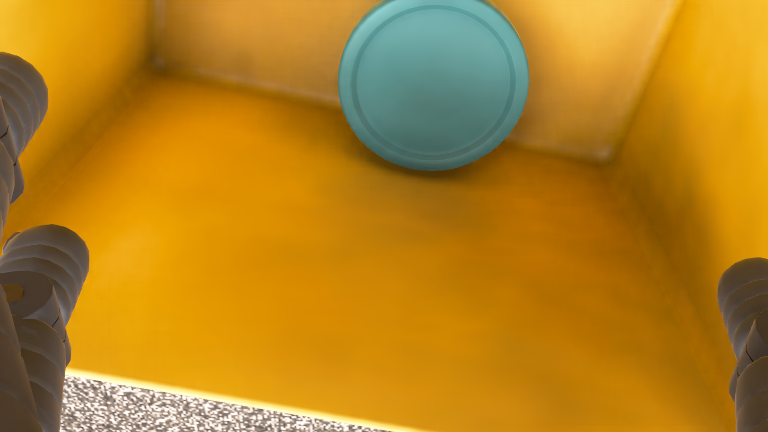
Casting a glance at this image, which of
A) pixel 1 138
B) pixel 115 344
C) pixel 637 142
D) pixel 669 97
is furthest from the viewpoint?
pixel 637 142

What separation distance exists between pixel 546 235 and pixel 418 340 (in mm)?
85

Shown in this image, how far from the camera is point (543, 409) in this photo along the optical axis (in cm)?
18.1

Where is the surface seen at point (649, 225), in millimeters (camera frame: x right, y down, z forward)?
(104, 4, 269)

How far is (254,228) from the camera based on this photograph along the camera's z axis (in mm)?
222

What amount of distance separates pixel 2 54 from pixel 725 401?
19.8 cm

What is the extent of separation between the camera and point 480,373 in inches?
7.37

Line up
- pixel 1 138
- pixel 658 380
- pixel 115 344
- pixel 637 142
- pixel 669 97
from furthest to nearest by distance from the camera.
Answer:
pixel 637 142 > pixel 669 97 > pixel 658 380 > pixel 115 344 > pixel 1 138

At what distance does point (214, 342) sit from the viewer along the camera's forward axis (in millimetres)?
176

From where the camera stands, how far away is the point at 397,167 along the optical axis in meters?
0.277

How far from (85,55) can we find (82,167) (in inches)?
1.49

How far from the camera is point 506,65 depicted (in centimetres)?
24.9

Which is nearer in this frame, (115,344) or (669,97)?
(115,344)

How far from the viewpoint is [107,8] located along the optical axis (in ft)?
0.798

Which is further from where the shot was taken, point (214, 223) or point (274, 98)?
point (274, 98)

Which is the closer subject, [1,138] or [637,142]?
[1,138]

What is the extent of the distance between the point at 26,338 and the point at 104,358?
53mm

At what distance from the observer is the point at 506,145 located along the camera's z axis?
1.036 ft

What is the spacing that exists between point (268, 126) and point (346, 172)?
0.043m

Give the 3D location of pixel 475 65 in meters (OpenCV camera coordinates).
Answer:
(0.033, -0.054, 0.250)

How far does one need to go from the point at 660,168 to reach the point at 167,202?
18.5cm

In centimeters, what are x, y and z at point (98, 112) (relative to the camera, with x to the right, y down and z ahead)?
(-10.5, -3.8, 25.4)

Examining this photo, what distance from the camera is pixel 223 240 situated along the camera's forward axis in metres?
0.213
